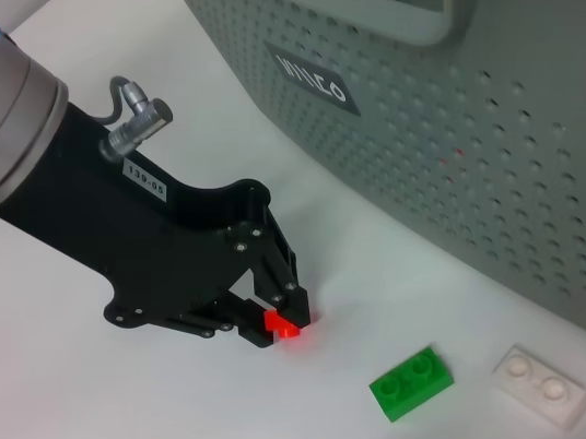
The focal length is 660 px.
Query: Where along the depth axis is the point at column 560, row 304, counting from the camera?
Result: 0.250 meters
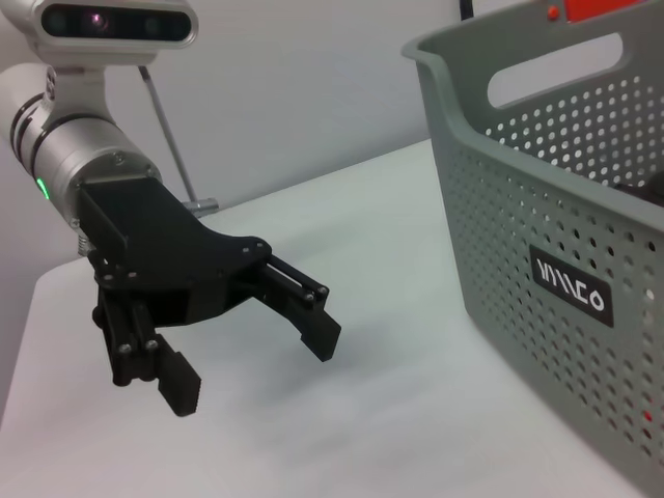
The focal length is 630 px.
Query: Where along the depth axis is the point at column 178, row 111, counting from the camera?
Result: 0.698 meters
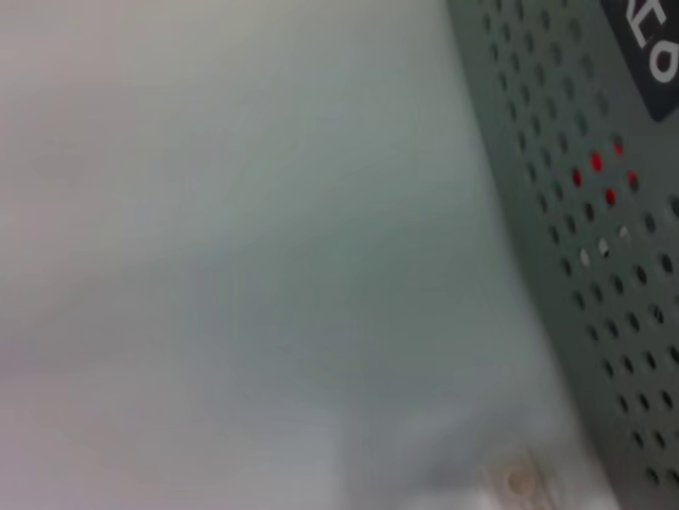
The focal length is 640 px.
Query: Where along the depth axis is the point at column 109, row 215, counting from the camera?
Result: 0.213 meters
